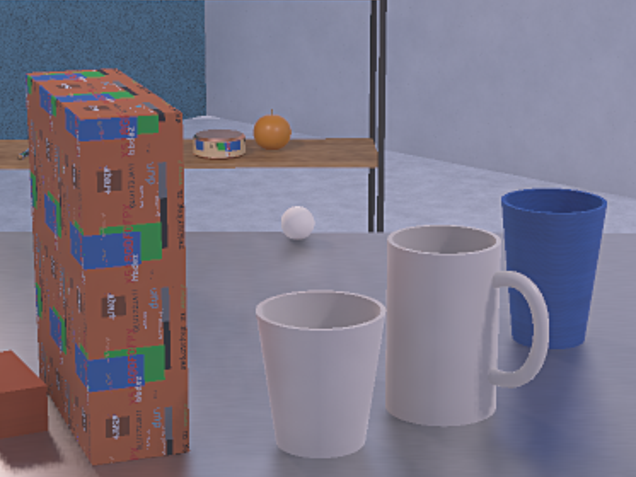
Input: Let me know the depth of the box at x=109, y=261.
Output: 95.1 centimeters
Input: Pixel x=415, y=365 from the box at x=109, y=261, distance?
Output: 20.6 centimeters
Input: Would you say the ball at x=297, y=222 sits under 78 centimeters away from the camera? Return a boolean.
Output: false
Input: Calculate the distance from the block at x=5, y=394 to the ball at x=297, y=222.
Output: 47.2 centimeters
Input: Camera distance of pixel x=266, y=152?
Output: 278.1 centimeters
Input: What distance separates pixel x=96, y=396 from pixel x=493, y=392?
Output: 25.4 centimeters
